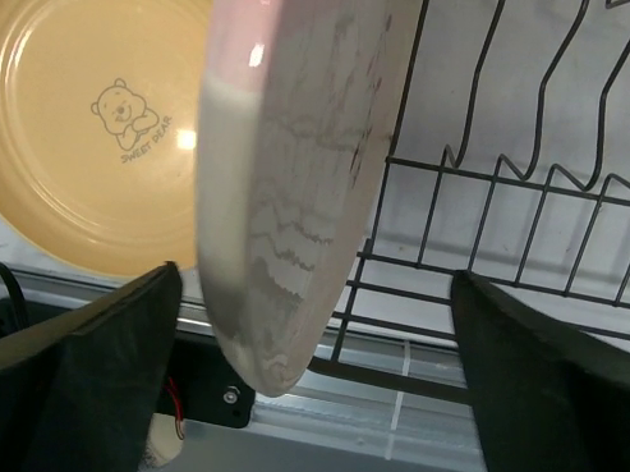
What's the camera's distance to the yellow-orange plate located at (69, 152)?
Around 32.5 cm

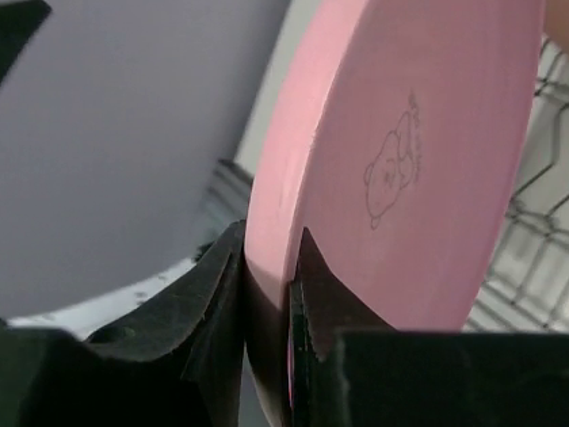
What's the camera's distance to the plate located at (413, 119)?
Around 17.6 cm

